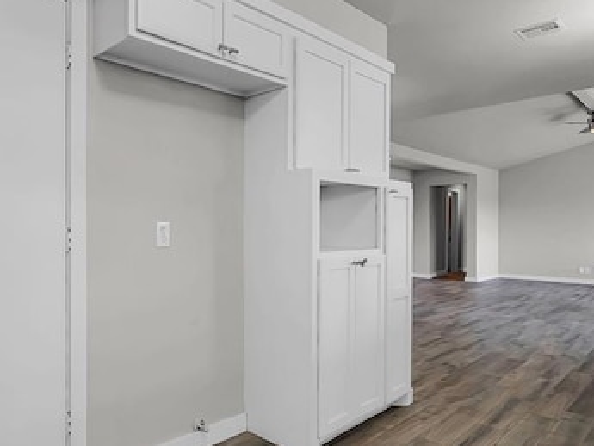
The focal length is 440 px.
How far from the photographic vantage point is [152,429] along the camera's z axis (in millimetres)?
2038

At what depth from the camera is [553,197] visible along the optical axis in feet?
35.5

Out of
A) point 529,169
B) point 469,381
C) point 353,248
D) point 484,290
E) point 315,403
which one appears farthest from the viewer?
point 529,169

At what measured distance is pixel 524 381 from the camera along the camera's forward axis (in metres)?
3.79

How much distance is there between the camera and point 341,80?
2.69 m

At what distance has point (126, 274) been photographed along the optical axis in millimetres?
1947

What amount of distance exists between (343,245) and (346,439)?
3.65 ft

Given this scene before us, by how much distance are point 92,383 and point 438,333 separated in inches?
169

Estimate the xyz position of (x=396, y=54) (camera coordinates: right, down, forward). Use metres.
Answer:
(0.77, -1.39, 3.86)

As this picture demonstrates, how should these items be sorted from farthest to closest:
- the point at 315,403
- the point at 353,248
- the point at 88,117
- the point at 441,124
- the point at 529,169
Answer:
the point at 529,169 → the point at 441,124 → the point at 353,248 → the point at 315,403 → the point at 88,117

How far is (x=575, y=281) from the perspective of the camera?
34.4 ft

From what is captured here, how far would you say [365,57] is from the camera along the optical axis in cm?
288

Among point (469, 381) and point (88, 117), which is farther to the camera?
point (469, 381)

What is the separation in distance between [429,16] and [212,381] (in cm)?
273

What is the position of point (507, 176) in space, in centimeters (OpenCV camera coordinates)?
(470, -108, 1134)

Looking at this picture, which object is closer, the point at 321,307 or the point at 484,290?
the point at 321,307

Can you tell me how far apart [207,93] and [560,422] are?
2.88 m

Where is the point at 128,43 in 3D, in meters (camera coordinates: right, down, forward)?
(-0.69, -0.73, 1.71)

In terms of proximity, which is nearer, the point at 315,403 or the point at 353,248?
the point at 315,403

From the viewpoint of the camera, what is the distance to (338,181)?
2.44 metres

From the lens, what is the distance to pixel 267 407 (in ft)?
7.98

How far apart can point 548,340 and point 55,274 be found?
5145 mm

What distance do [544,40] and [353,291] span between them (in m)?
2.59
